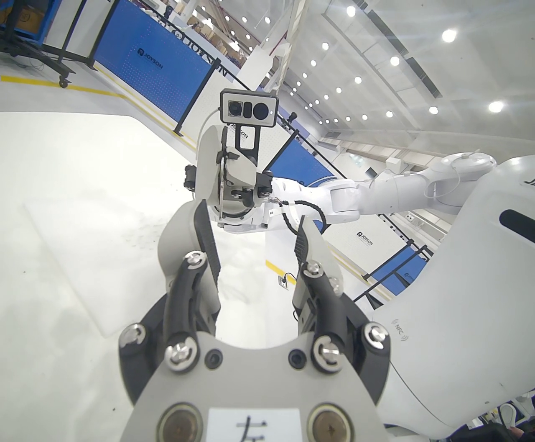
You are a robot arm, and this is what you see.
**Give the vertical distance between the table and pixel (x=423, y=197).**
approximately 38.0 centimeters

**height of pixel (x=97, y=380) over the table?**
approximately 0.0 centimeters

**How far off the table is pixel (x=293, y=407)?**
approximately 21.3 centimeters

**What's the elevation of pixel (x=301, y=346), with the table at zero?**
approximately 21.7 centimeters

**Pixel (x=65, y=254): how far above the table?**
approximately 0.0 centimeters

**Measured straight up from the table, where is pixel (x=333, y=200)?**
approximately 25.0 centimeters

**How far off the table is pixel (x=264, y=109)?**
approximately 27.1 centimeters

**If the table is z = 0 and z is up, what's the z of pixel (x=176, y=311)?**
approximately 19.3 centimeters

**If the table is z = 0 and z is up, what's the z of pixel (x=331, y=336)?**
approximately 22.5 centimeters

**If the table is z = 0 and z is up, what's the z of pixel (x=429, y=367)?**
approximately 18.8 centimeters

